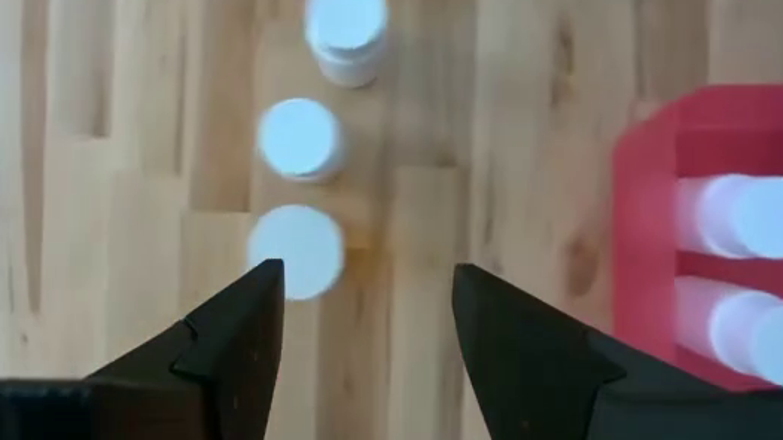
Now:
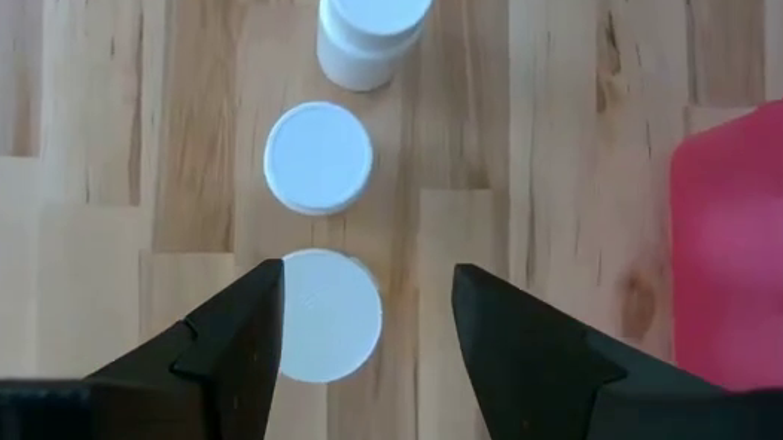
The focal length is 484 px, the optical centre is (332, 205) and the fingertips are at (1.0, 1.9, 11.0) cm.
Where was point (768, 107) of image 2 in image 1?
[672, 104]
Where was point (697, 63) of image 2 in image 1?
[644, 63]
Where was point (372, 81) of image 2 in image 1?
[355, 80]
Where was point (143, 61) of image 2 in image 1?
[186, 66]
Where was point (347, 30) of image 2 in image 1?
[324, 44]
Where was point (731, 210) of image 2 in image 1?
[644, 188]
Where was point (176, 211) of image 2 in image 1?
[207, 178]
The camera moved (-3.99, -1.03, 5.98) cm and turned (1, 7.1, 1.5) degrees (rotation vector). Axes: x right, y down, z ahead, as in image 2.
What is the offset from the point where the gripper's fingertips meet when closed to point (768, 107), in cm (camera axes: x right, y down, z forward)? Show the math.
In image 1: (672, 104)
Lens distortion: small
With the camera's turn undone = (672, 104) rotated by (-1, -7.1, -1.5) degrees = (586, 112)
Shift in x = 586 - 768 = -182 px
Pixels from centre = 586 - 332 = 254 px
Depth = (focal length * move right - pixels from centre * move ahead) / shift = (484 * (-3.99) - 254 * 5.98) / (-182) = (-1931.16 - 1518.92) / (-182) = -3450.08 / (-182) = 19.0 cm
Right of the camera ≈ 17.4 cm
Down from the camera ≈ -3.9 cm
Offset = (right, down, depth) - fingertips = (17.4, -3.9, 19.0) - (1.0, 1.9, 11.0) = (16.4, -5.8, 8.0) cm
Would the fingertips close on that exact spot? no
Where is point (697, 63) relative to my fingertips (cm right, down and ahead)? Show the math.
In image 1: (644, 63)
Lens distortion: small
With the camera's turn undone = (644, 63) rotated by (-1, -7.1, -1.5) degrees = (560, 74)
Shift in x = 560 - 697 = -137 px
Pixels from centre = 560 - 332 = 228 px
Depth = (focal length * move right - pixels from centre * move ahead) / shift = (484 * (-3.99) - 228 * 5.98) / (-137) = (-1931.16 - 1363.44) / (-137) = -3294.6 / (-137) = 24.0 cm
Right of the camera ≈ 18.4 cm
Down from the camera ≈ -7.2 cm
Offset = (right, down, depth) - fingertips = (18.4, -7.2, 24.0) - (1.0, 1.9, 11.0) = (17.4, -9.1, 13.0) cm
Would the fingertips close on that exact spot? no
